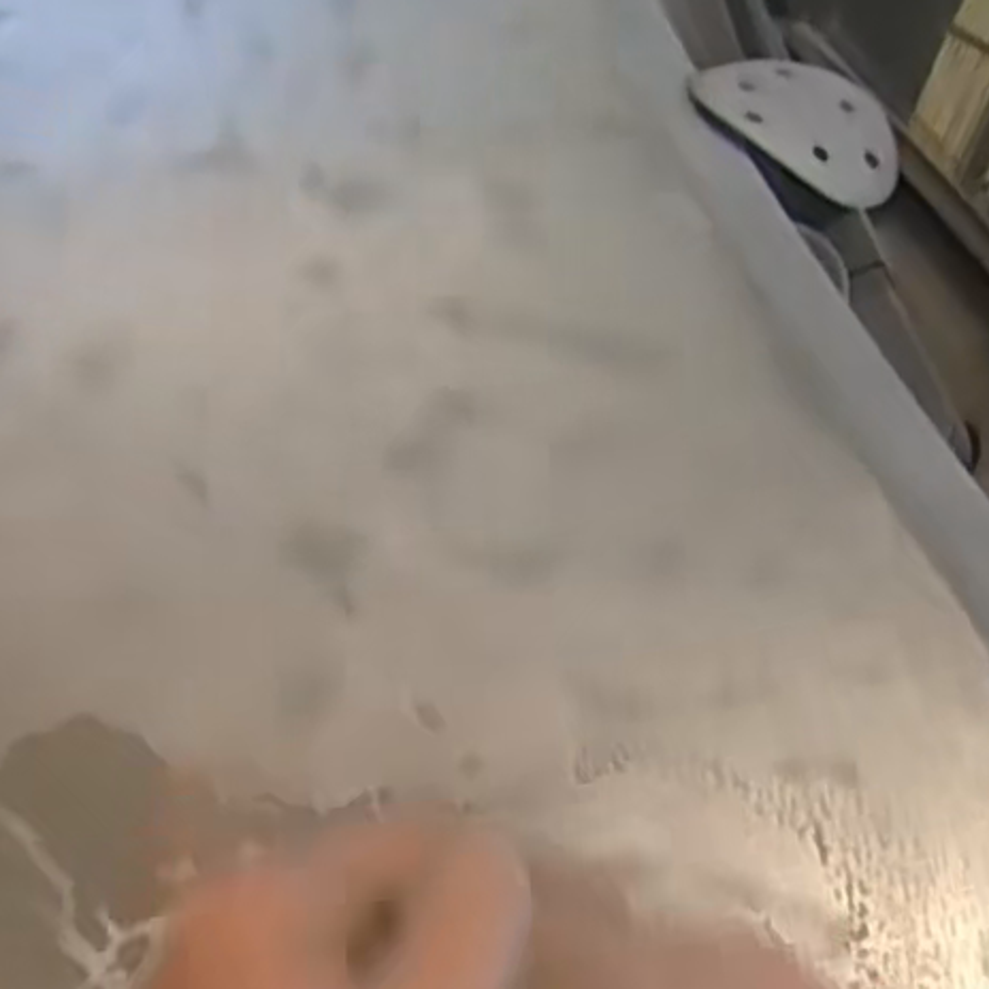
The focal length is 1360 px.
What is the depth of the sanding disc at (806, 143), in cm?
71.0
